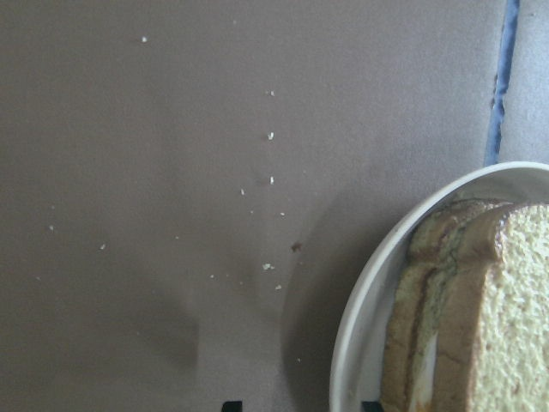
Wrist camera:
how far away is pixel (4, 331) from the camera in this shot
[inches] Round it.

6 in

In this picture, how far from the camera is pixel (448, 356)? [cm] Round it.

16 cm

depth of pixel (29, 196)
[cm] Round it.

14 cm

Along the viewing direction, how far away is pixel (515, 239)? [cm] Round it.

16 cm

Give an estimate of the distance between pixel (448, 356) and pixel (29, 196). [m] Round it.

0.17 m

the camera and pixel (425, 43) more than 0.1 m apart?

yes

